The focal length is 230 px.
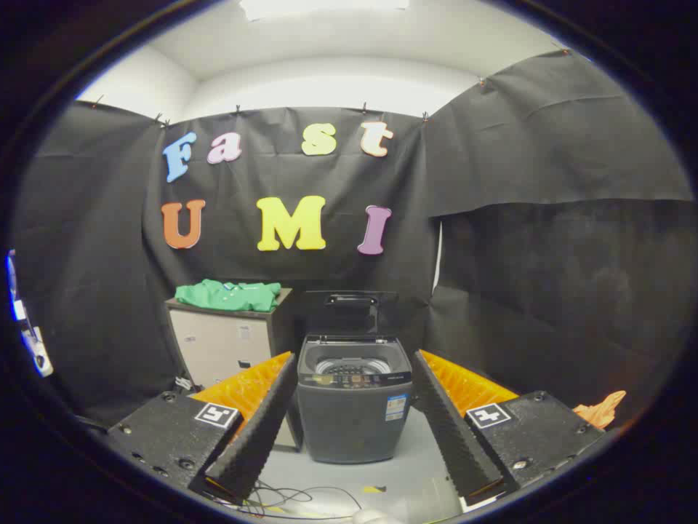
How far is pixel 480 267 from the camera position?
0.865 m

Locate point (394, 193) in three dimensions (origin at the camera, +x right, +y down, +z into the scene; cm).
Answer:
(23.9, -42.0, 118.3)

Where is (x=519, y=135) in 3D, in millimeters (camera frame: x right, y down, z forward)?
(582, -511, 519)

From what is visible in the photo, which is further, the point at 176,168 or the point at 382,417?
the point at 176,168

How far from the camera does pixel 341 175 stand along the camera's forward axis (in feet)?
3.754

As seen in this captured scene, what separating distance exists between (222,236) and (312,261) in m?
0.530

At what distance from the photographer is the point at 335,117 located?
43.77 inches

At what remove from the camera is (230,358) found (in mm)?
614

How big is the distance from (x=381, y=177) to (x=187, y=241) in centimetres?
118.5

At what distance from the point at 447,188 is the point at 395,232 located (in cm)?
38.7

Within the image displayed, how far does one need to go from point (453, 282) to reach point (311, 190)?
34.62 inches

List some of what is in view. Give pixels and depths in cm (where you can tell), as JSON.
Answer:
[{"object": "dark grey top-loading washing machine", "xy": [354, 404], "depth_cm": 56.7}, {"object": "grey floor", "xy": [396, 477]}, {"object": "folded green garment", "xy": [228, 295], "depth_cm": 62.6}, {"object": "pale cabinet", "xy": [222, 346], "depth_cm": 60.7}]

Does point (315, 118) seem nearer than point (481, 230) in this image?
No

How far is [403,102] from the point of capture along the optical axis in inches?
42.65

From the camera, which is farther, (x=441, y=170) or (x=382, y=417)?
(x=441, y=170)

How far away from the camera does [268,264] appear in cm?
117.6

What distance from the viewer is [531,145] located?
0.484 m

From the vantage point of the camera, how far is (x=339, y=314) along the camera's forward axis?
34.24 inches
